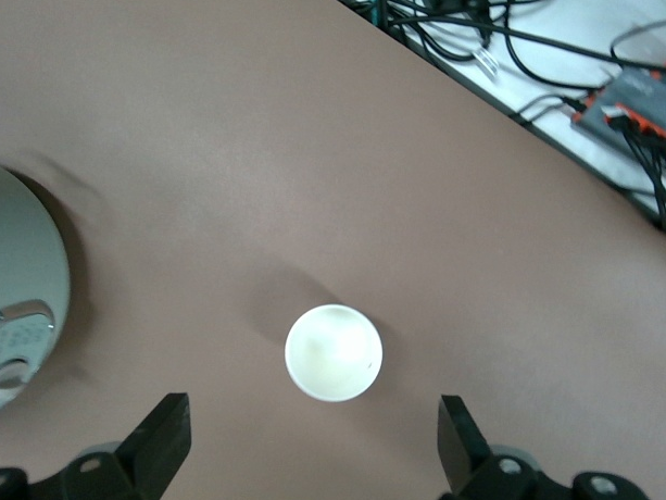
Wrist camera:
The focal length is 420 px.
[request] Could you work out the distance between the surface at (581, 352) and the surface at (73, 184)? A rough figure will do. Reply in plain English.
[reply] It's about 53 cm.
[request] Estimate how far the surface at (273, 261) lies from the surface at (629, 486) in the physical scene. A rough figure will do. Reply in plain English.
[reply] 35 cm or so.
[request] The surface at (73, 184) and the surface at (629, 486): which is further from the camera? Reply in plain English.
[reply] I think the surface at (73, 184).
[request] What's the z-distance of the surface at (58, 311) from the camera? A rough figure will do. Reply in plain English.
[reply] Looks like 38 cm.
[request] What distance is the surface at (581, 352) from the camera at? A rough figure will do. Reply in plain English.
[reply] 41 cm from the camera.
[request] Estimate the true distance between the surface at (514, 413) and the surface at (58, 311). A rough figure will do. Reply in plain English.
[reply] 44 cm
